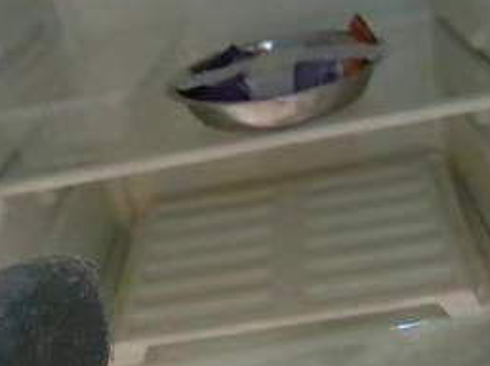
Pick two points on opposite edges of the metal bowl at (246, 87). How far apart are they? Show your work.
True size ≈ 14.5 cm
Edges: (177, 99), (373, 67)
Apparent size = √((373 - 177)² + (99 - 67)²) = 199 px
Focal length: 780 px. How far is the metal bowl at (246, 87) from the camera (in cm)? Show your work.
Depth = focal length × true size / apparent size = 780 × 14.5 / 199 = 56.8 cm
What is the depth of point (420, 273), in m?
0.65
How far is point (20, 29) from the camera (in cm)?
66.4
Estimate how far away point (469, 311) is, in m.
0.62
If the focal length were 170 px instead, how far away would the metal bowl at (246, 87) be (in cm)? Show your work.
Depth = focal length × true size / apparent size = 170 × 14.5 / 199 = 12.4 cm
